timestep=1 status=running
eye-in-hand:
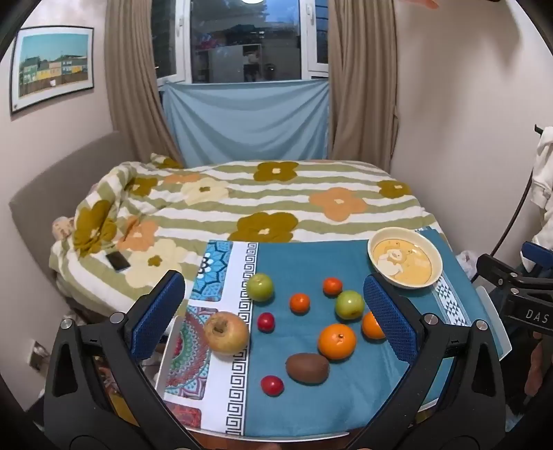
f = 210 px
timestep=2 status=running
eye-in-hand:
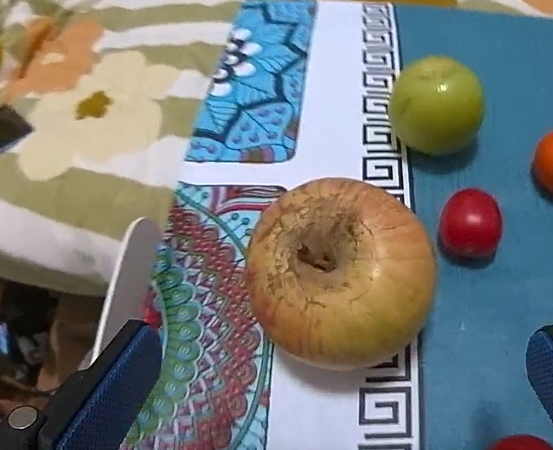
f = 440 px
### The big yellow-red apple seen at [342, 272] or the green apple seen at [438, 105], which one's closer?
the big yellow-red apple

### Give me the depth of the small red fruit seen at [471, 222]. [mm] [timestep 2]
~179 millimeters

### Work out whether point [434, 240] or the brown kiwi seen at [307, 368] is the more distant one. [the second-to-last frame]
point [434, 240]

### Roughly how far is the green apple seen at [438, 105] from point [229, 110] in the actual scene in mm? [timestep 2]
~132 millimeters

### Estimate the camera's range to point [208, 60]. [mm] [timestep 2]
~614 millimeters

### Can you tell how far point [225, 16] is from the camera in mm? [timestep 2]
~681 millimeters

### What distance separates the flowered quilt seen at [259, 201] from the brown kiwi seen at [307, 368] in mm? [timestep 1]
~853 millimeters

